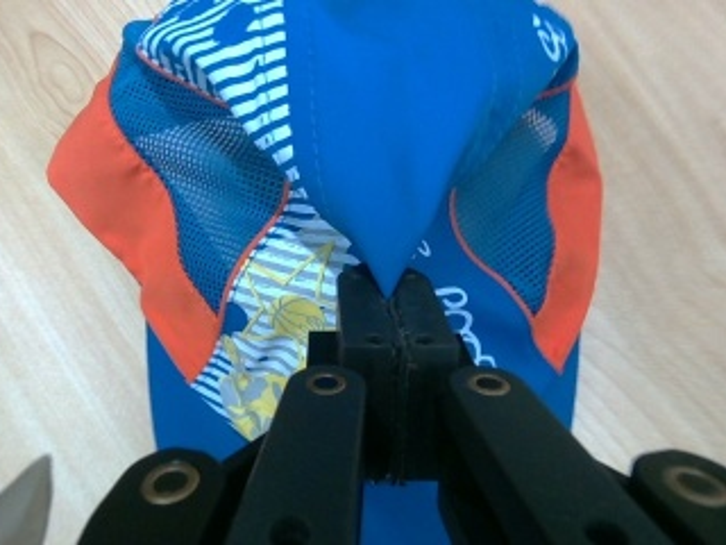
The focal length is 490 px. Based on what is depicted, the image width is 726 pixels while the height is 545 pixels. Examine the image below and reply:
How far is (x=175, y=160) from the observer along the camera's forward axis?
134mm

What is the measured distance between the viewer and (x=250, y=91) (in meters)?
0.108

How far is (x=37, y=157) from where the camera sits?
0.228 metres

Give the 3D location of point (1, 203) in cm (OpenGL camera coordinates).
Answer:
(-17.4, 3.3, -22.5)

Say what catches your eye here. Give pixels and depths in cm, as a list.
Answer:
- blue cap (391, 137): 11.1 cm

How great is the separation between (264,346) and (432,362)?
0.068m

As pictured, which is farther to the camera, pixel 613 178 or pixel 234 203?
pixel 613 178

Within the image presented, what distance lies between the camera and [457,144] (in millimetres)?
111

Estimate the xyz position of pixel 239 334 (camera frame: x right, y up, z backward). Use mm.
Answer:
(-36, -18, -139)

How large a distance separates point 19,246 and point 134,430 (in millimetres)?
103

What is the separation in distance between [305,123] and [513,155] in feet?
0.229

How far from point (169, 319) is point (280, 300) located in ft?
0.141

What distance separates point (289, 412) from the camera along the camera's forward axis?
67 millimetres

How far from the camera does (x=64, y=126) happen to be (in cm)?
22.9

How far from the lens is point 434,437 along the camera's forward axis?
8.4 cm

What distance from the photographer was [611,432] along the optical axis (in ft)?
0.697

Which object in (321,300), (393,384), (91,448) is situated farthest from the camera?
(91,448)

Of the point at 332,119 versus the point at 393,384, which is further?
the point at 332,119
